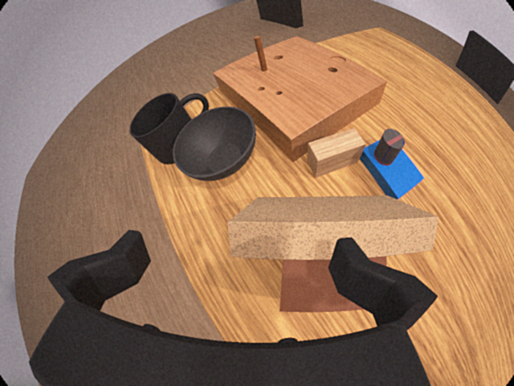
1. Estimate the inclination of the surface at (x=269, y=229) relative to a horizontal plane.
31 deg
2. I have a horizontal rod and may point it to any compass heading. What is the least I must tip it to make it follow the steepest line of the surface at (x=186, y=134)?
76 deg
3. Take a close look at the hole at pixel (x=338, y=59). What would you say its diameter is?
2.6 cm
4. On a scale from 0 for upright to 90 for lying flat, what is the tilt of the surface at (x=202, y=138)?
36 deg
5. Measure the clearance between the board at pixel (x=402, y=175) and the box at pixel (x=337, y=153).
0.5 cm
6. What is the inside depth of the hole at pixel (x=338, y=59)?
0.3 cm
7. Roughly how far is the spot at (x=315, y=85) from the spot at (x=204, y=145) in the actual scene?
18.0 cm
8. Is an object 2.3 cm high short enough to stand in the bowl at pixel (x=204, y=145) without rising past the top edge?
Yes
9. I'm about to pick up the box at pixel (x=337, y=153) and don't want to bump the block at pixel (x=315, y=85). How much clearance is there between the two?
1.1 cm
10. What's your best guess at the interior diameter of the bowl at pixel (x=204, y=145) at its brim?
10.4 cm
